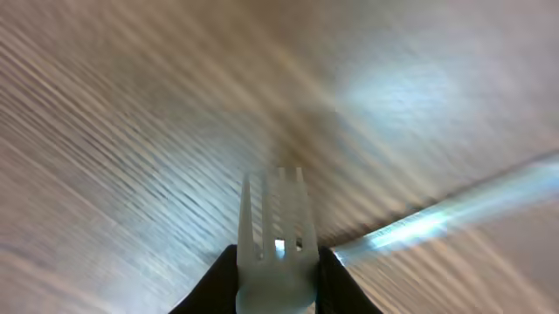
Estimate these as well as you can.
[request] the depth at the surface at 337,126?
Options: 11.2 centimeters | 42.6 centimeters | 83.1 centimeters | 21.8 centimeters
[reply] 11.2 centimeters
[request] What is the depth value of the surface at 440,107?
Options: 10.7 centimeters | 2.9 centimeters | 4.5 centimeters | 6.9 centimeters
[reply] 10.7 centimeters
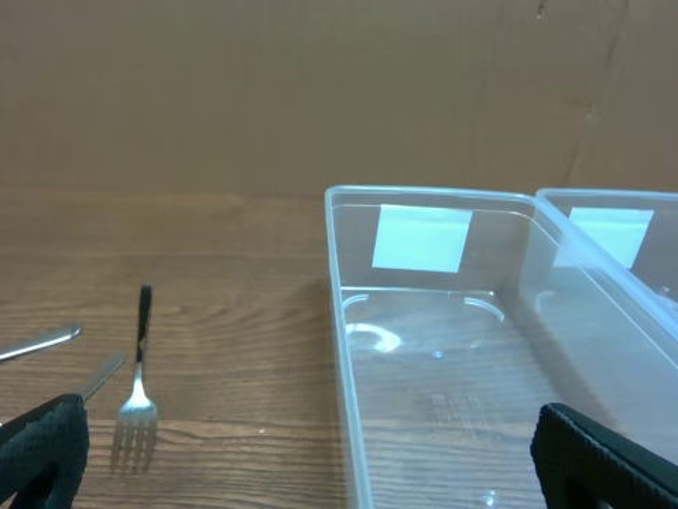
[request] the depth at the surface at 644,212?
Options: 43.7 centimeters | 84.8 centimeters
[reply] 43.7 centimeters
[request] What is the depth value of the surface at 593,446?
Options: 7.8 centimeters | 5.4 centimeters
[reply] 7.8 centimeters
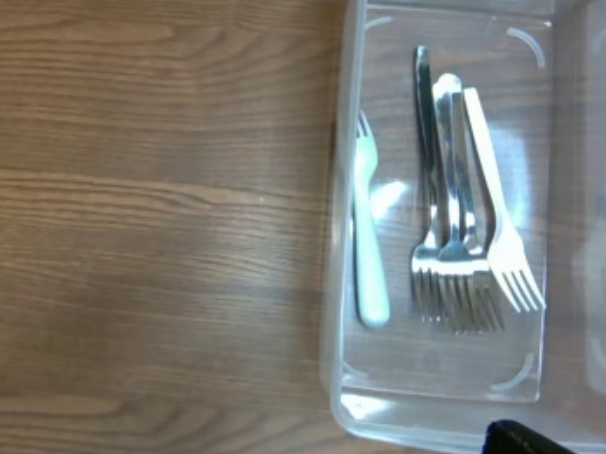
[request] the depth at the surface at 383,20?
Options: 65.1 centimeters | 45.3 centimeters
[reply] 45.3 centimeters
[request] What is the depth value of the surface at 261,398?
Options: 24.0 centimeters | 68.7 centimeters | 40.6 centimeters
[reply] 40.6 centimeters
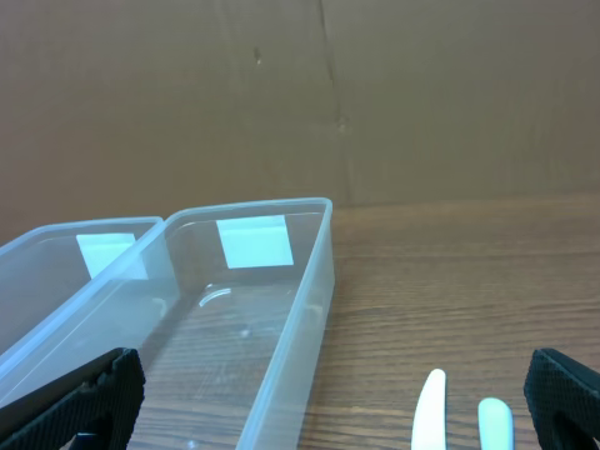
[request] the depth at the container wall at 306,294?
Options: 29.3 centimeters | 45.7 centimeters
[reply] 29.3 centimeters
[request] What is the depth value of the surface at 325,111?
Options: 16.6 centimeters | 31.2 centimeters | 110.3 centimeters | 58.7 centimeters
[reply] 58.7 centimeters
